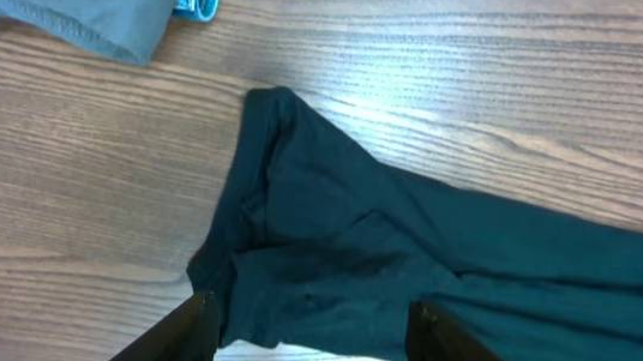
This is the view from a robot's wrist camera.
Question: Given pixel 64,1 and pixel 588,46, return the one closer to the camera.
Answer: Pixel 64,1

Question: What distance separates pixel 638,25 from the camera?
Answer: 30.6 centimetres

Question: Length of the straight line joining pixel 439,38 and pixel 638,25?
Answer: 16.0 centimetres

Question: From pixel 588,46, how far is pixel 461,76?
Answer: 10.5 centimetres

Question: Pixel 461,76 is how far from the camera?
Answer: 30.4 centimetres

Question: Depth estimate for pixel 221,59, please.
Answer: 29.0 centimetres

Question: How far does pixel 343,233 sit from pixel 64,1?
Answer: 23.1 centimetres

